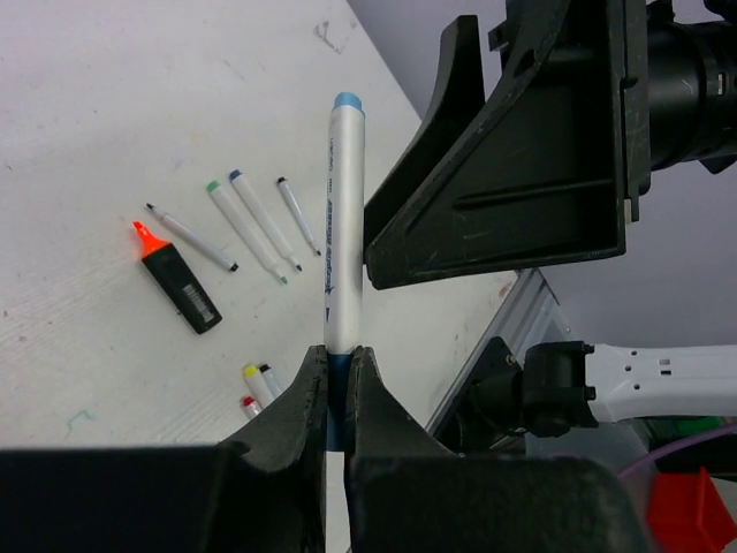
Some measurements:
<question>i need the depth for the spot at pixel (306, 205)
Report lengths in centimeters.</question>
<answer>47.4 cm</answer>
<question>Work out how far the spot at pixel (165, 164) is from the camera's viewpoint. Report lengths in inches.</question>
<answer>15.1 in</answer>
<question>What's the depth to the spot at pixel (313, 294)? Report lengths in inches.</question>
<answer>17.5 in</answer>
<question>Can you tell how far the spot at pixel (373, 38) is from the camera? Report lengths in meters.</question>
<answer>0.689 m</answer>
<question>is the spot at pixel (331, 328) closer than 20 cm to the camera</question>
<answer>yes</answer>
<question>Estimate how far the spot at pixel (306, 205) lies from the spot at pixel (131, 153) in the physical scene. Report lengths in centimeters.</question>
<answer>16.9 cm</answer>
